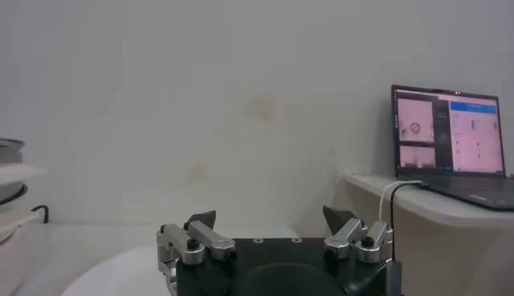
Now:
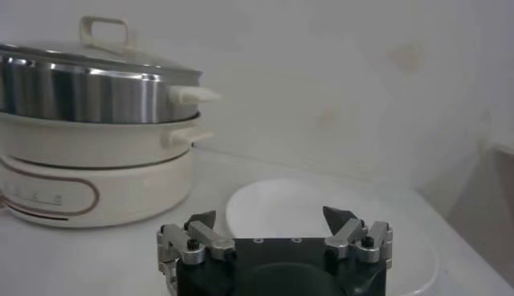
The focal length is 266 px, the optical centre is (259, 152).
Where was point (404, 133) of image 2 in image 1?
[271, 176]
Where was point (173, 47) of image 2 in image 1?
[11, 109]
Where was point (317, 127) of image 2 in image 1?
[190, 180]
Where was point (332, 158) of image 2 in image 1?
[210, 209]
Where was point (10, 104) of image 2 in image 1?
out of view
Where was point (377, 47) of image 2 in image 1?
[234, 101]
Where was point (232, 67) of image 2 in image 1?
[90, 127]
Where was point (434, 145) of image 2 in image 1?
[298, 183]
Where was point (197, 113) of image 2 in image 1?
[20, 189]
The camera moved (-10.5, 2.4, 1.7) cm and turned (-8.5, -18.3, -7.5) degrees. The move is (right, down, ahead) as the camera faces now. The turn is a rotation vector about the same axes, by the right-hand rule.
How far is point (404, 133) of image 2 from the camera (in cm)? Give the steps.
In image 1: (271, 176)
Lens distortion: small
Corrected for the turn = (271, 176) rotated by (8.5, 18.3, 7.5) degrees = (359, 144)
Disparity in x = 359 - 404 = -45 px
Pixels from centre = 359 - 259 = 100 px
Depth = (focal length * move right - pixels from centre * move ahead) / disparity = (266 * (-10.5) - 100 * 1.7) / (-45) = (-2793 - 170) / (-45) = -2963 / (-45) = 65.8 cm
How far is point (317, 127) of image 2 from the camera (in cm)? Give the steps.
In image 1: (190, 180)
Lens distortion: small
Corrected for the turn = (190, 180) rotated by (8.5, 18.3, 7.5) degrees = (276, 137)
Disparity in x = 276 - 317 = -41 px
Pixels from centre = 276 - 259 = 17 px
Depth = (focal length * move right - pixels from centre * move ahead) / disparity = (266 * (-10.5) - 17 * 1.7) / (-41) = (-2793 - 28.9) / (-41) = -2821.9 / (-41) = 68.8 cm
